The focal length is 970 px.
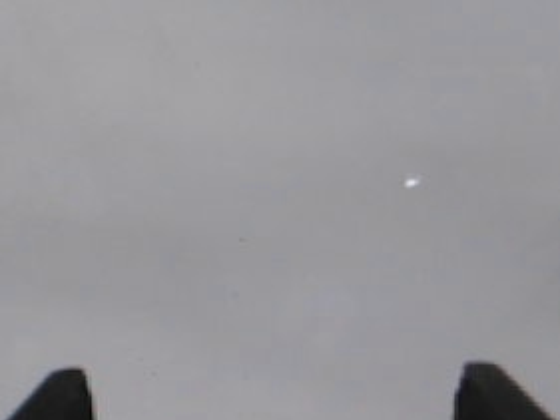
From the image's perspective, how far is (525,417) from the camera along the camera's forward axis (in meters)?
0.10

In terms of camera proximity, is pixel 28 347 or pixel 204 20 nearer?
pixel 204 20

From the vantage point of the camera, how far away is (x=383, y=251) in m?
0.25

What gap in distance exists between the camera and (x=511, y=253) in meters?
0.24

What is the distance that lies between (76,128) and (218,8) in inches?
2.00

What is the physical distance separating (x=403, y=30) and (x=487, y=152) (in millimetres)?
37

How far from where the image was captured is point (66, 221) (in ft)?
0.88

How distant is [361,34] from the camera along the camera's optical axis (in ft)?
0.80

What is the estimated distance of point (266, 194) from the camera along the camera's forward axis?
254 mm

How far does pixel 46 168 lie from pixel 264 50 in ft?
0.23

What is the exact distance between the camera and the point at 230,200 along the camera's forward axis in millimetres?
256

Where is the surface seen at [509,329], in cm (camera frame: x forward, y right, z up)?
(24.5, 5.7, -3.0)

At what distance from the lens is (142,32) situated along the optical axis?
0.839 ft

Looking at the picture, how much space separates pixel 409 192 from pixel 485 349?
0.144 ft

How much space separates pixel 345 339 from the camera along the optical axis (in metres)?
0.26

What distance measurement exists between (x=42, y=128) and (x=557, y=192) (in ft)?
0.45

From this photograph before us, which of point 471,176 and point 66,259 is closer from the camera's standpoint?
point 471,176

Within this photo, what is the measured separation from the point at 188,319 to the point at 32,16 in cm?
9.2

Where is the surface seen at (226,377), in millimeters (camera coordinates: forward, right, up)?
(263, -14, -45)

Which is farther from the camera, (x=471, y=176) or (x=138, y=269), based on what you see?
(x=138, y=269)

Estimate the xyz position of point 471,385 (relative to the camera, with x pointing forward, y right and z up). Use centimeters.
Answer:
(11.0, 2.1, -2.0)
